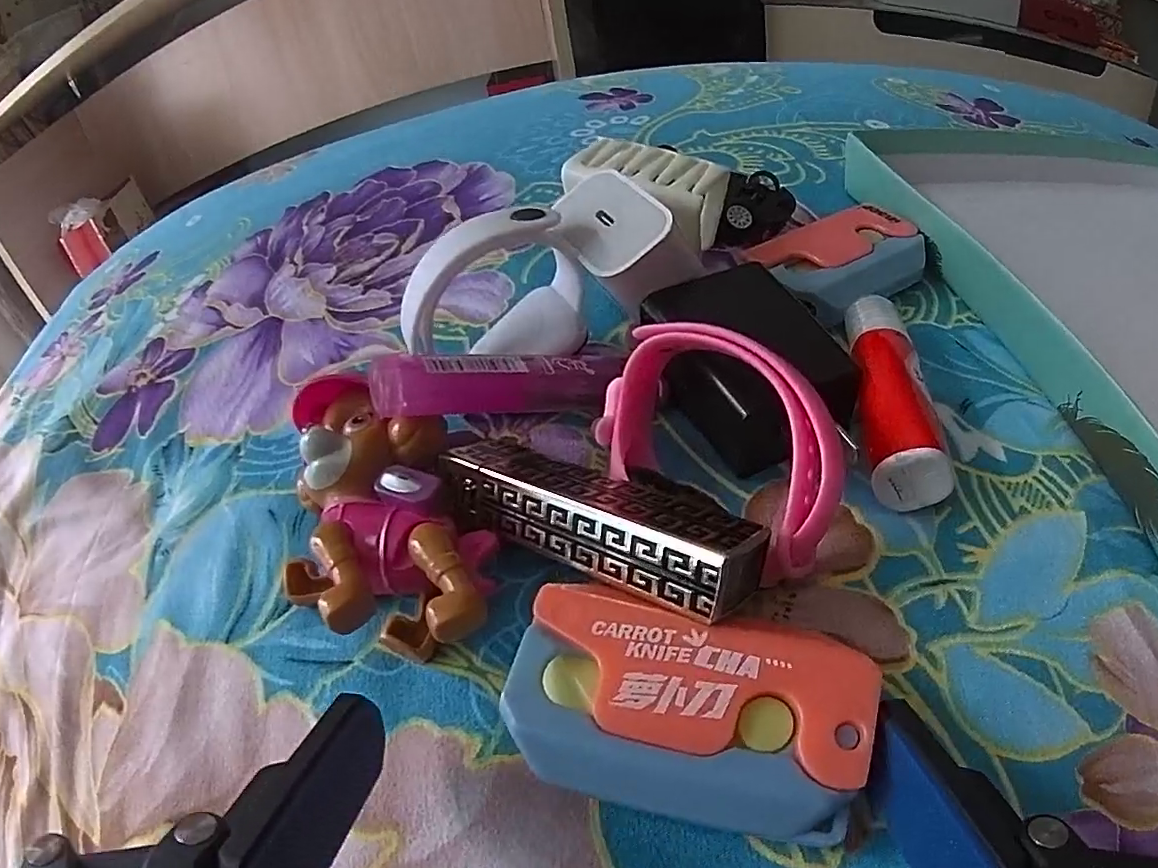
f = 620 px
**Question:** A crop window is centered on the brown monkey toy. To re-center it on the patterned harmonica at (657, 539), which way should it slide, left or right?
[a] left
[b] right
**Answer:** [b] right

**Question:** Which side should I shove the brown monkey toy from, left or right, so it slides out of the frame across the closer side edge?
[a] left
[b] right
**Answer:** [b] right

